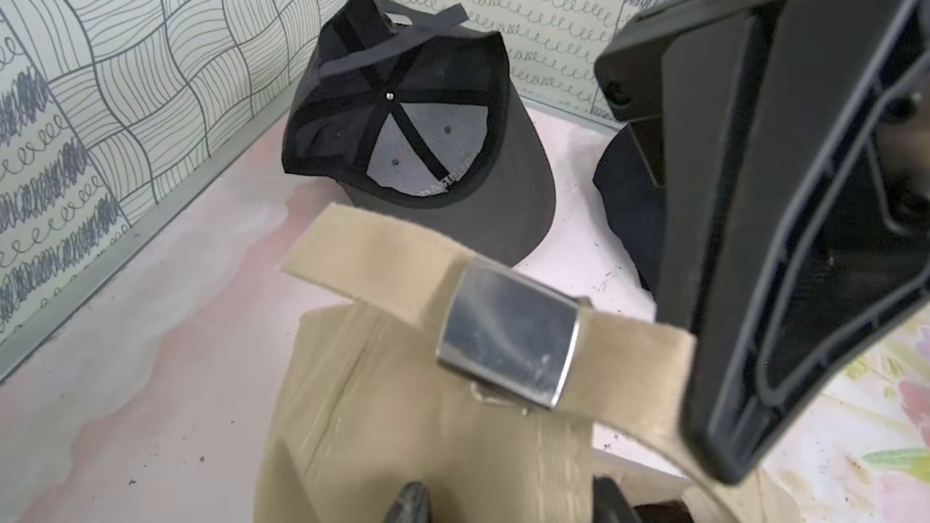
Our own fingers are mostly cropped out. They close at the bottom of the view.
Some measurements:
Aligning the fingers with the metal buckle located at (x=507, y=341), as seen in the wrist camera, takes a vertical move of 1.4 in up.
